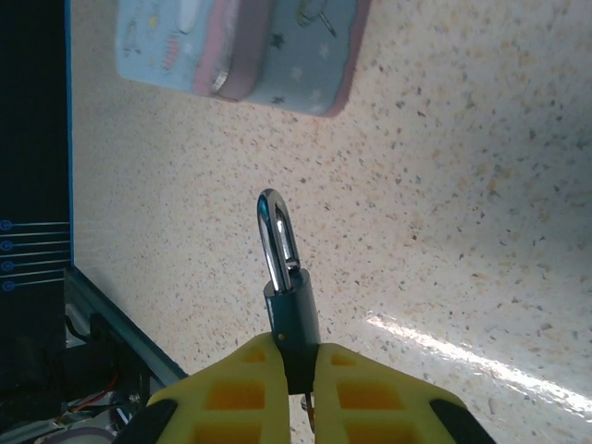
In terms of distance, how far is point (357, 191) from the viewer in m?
0.185

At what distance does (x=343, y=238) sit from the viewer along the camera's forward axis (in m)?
0.193

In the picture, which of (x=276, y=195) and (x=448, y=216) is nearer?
(x=276, y=195)

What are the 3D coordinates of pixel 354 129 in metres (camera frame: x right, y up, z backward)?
(0.029, 0.049, -0.184)

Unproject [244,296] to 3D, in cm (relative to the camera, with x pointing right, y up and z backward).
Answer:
(-3.8, -5.1, -26.2)

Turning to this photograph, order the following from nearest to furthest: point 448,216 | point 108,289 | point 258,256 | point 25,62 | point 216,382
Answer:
1. point 216,382
2. point 448,216
3. point 258,256
4. point 108,289
5. point 25,62

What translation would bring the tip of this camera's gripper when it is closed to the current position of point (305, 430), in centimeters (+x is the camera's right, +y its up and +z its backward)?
(0.4, -9.1, -12.7)

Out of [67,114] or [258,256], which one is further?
[67,114]

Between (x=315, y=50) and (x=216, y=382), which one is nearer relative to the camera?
(x=216, y=382)

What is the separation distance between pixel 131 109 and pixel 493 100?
382 millimetres

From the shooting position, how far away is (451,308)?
0.501 feet

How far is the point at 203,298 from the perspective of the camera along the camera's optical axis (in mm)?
305

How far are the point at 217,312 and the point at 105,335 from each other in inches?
11.57

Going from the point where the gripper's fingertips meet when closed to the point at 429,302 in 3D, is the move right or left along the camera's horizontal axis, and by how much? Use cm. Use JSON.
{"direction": "right", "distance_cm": 5.7}

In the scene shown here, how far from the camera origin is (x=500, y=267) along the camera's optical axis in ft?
0.453

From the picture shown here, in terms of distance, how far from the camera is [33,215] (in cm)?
65.1

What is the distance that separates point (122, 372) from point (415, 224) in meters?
0.433

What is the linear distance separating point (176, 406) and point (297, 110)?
14.8 centimetres

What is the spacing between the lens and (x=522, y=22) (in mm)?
129

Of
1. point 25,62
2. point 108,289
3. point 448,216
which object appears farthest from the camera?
point 25,62

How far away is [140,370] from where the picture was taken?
41.0cm

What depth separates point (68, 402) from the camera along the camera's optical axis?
0.416m

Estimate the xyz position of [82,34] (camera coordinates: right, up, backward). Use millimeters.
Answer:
(-319, 284, -532)

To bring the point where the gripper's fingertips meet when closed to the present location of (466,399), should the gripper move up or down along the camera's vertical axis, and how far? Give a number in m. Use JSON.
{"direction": "down", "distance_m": 0.038}

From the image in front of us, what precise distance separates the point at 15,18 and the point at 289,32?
0.695 m

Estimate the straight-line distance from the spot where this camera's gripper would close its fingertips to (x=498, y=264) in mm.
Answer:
91

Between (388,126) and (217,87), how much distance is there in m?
0.080
